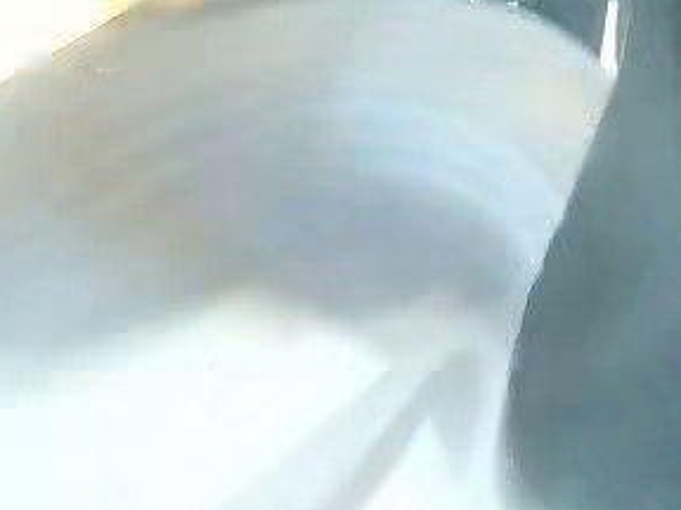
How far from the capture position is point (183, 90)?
100 mm

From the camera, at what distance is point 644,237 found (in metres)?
0.061

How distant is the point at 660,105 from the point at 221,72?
0.062 meters

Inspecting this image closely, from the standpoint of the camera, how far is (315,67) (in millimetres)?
97

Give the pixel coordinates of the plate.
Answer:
[107,327]

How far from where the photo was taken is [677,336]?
2.44 inches

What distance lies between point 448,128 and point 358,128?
0.013 meters

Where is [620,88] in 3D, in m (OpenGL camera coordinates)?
(0.024, 0.014, -0.057)

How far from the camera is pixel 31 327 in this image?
9.8 centimetres

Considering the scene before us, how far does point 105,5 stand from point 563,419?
79 millimetres

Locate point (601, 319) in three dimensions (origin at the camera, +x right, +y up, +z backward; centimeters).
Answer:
(2.6, -0.7, -6.9)

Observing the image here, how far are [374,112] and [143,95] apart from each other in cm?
2.8

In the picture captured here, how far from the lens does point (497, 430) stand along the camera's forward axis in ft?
0.339

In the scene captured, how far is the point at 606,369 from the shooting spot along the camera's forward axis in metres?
0.070

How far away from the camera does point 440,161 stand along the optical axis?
100mm
